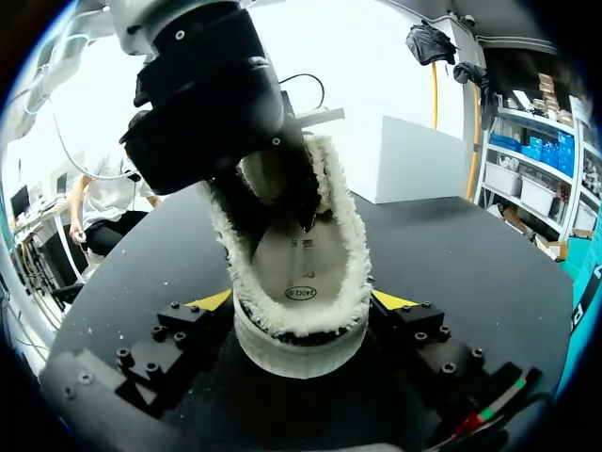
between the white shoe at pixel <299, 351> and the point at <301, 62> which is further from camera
the point at <301, 62>
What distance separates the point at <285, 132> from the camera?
approx. 11.9 cm
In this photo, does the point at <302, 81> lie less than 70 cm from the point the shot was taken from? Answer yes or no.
no
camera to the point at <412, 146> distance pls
approx. 27.7 cm
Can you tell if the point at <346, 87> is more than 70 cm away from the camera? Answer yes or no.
yes
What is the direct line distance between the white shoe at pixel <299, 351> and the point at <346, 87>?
approx. 156.7 cm
